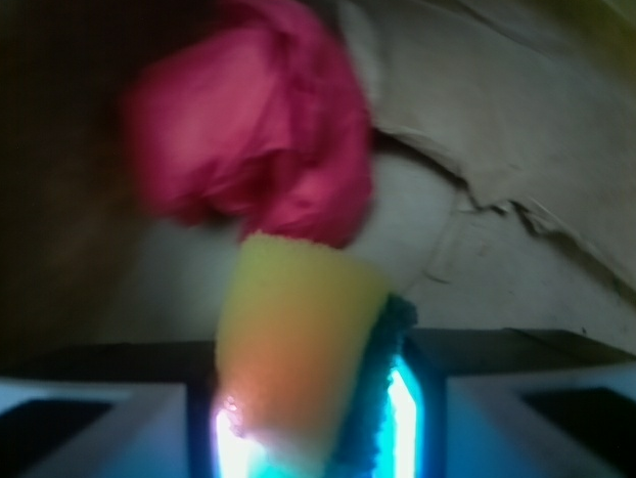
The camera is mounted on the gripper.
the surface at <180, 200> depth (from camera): 6.2 centimetres
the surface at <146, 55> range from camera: 7.3 centimetres
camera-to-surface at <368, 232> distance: 9.8 centimetres
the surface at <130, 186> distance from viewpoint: 8.4 centimetres
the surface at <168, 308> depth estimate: 9.5 centimetres
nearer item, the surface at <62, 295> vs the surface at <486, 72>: The surface at <62, 295>
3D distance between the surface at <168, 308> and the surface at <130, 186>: 3.6 centimetres
